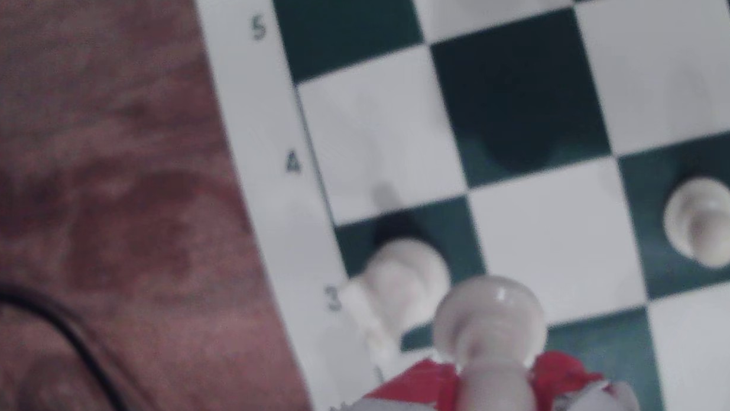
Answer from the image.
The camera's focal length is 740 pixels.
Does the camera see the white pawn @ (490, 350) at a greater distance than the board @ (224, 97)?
No
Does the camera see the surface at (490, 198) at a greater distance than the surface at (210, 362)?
No
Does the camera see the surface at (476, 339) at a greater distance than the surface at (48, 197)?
No
